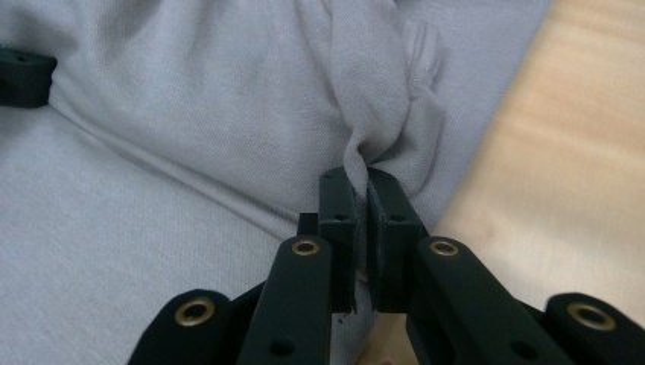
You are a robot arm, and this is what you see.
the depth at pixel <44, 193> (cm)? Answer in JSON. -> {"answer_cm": 11.7}
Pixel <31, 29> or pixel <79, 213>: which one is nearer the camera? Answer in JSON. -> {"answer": "pixel <79, 213>"}
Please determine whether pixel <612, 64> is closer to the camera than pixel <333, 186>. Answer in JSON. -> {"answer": false}
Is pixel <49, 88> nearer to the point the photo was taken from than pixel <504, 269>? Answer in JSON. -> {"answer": false}
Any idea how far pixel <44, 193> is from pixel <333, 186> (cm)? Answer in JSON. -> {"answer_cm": 10.6}
